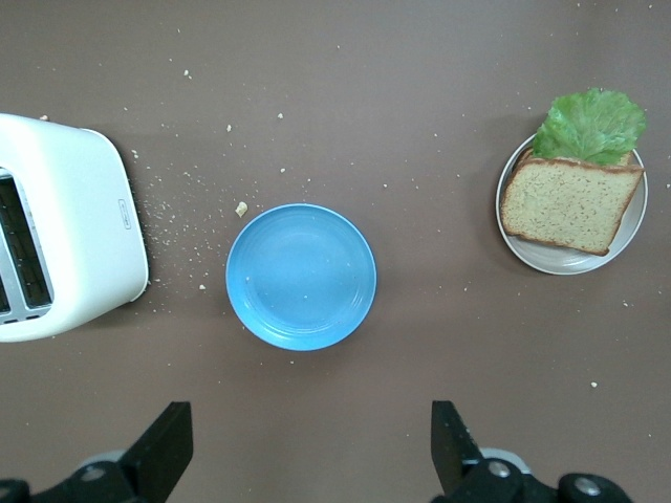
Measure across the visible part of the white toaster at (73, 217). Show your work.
True size ≈ 22.3 cm
Opposite edges: (73, 128), (73, 327)
Apparent size = 327 − 128 = 199 px
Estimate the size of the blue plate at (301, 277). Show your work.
True size ≈ 19.9 cm
Opposite edges: (233, 243), (368, 311)
Apparent size = √((368 − 233)² + (311 − 243)²) = 151 px
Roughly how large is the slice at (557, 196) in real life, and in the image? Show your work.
True size ≈ 14.4 cm
Opposite edges: (507, 186), (622, 211)
Apparent size = √((622 − 507)² + (211 − 186)²) = 118 px
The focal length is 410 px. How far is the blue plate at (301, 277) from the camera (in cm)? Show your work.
Depth = focal length × true size / apparent size = 410 × 19.9 / 151 = 54.0 cm
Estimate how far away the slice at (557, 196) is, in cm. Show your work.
Depth = focal length × true size / apparent size = 410 × 14.4 / 118 = 50.0 cm
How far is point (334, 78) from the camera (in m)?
0.52
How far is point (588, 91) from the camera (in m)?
0.53
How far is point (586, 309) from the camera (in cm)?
57.2
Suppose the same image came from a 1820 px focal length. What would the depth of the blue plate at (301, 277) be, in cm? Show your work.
Depth = focal length × true size / apparent size = 1820 × 19.9 / 151 = 239.9 cm
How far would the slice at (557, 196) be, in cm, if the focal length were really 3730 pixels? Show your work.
Depth = focal length × true size / apparent size = 3730 × 14.4 / 118 = 455.2 cm
